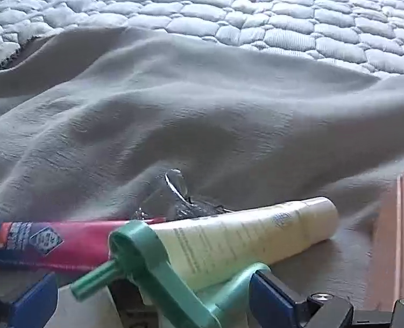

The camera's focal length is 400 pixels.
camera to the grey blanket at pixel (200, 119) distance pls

0.278 m

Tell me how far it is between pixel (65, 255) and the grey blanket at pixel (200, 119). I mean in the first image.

0.132 m

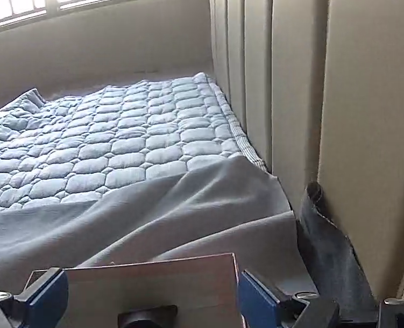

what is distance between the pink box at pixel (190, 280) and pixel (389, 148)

0.211 m

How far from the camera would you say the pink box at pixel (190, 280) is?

0.359 m

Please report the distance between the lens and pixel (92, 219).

0.504 m

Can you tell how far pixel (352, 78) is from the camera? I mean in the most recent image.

0.302 m

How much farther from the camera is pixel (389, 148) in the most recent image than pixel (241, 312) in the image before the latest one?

0.070 m

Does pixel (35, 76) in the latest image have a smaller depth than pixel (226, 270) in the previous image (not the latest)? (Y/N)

N

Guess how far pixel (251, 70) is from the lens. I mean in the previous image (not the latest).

0.392 m

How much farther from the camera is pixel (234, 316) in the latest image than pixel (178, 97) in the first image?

0.064 m

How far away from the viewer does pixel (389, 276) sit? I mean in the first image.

0.181 m

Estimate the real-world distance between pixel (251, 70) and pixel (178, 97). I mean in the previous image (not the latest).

0.125 m

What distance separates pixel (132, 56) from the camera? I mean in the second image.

2.062 m

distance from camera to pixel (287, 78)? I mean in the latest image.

0.473 m

